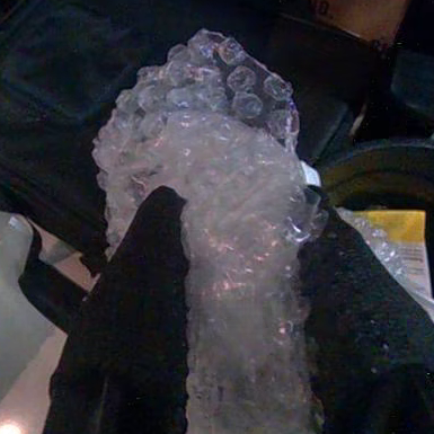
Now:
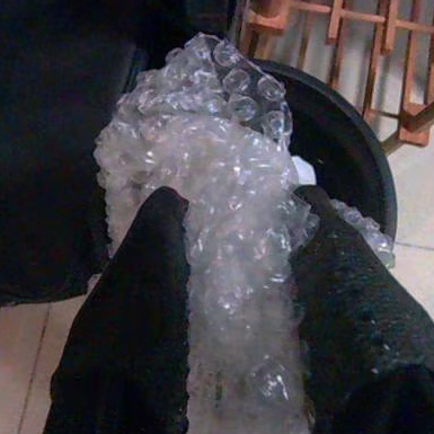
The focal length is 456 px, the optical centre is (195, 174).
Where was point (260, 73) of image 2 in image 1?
on the gripper
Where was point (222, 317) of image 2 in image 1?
moved
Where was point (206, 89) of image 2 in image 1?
moved
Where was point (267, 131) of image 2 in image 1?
on the gripper
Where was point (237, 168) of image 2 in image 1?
moved
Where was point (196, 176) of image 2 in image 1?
moved
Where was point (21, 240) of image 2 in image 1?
hidden
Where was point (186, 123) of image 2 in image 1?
moved
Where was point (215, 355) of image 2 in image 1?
moved
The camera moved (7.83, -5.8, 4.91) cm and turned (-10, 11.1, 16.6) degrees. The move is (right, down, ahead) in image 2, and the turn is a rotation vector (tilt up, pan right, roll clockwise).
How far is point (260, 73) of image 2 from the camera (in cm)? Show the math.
Same point in image 1: it moves with the camera, so can't triangulate
Depth ≈ 13.0 cm
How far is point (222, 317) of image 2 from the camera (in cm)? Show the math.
Same point in image 1: it moved, so can't triangulate
Depth ≈ 8.0 cm
